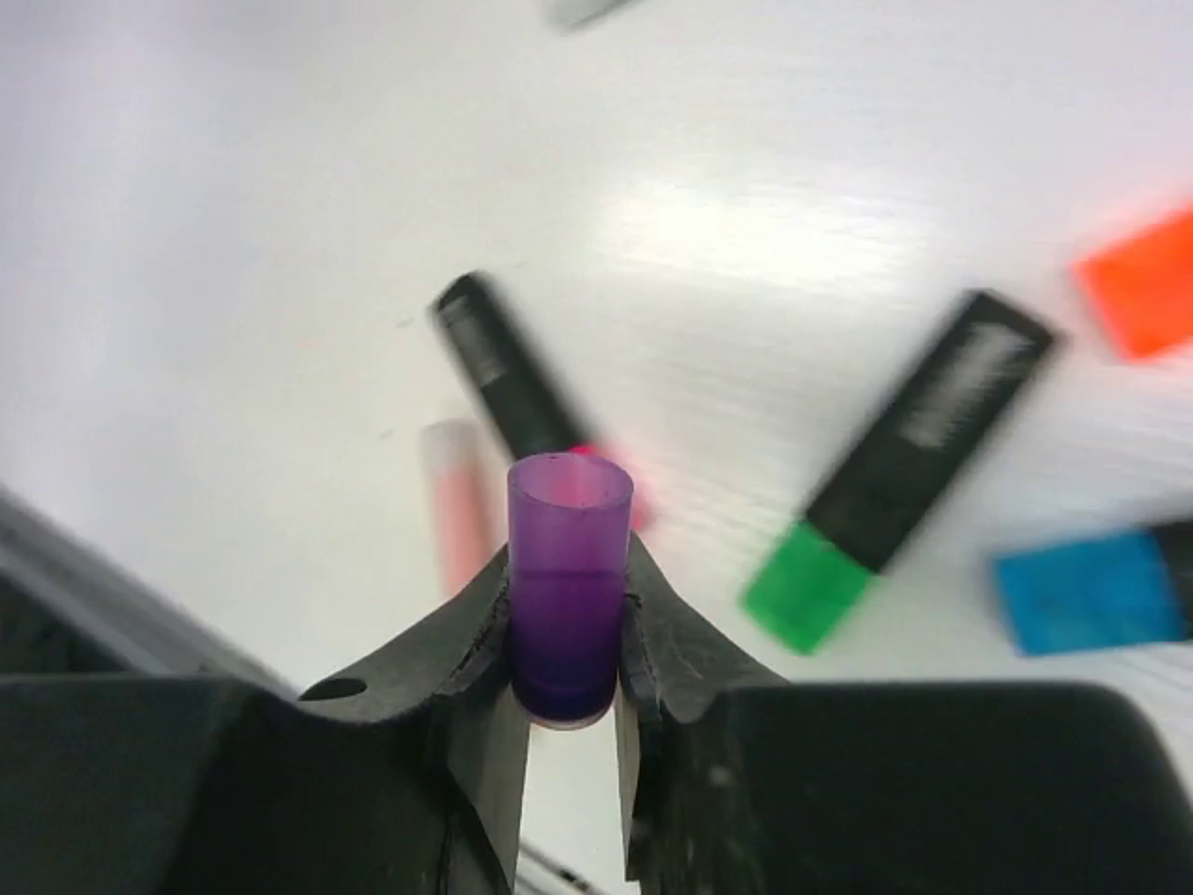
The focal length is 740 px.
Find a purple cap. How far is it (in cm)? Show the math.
Position in the image: (569, 498)
Opposite edges: (570, 454), (570, 724)
Apparent size = 724 - 454 = 270 px
True size ≈ 3.8 cm
Distance = focal length * true size / apparent size = 740 * 3.8 / 270 = 10.4 cm
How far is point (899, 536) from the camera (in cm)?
18.6
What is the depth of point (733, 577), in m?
0.23
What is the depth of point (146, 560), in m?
0.43
